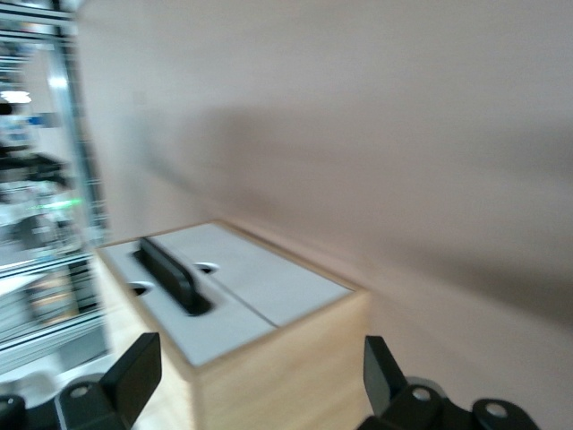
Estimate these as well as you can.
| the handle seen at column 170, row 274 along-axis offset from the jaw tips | 203 millimeters |
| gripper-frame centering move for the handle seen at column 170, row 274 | left: 113 millimeters / down: 26 millimeters |
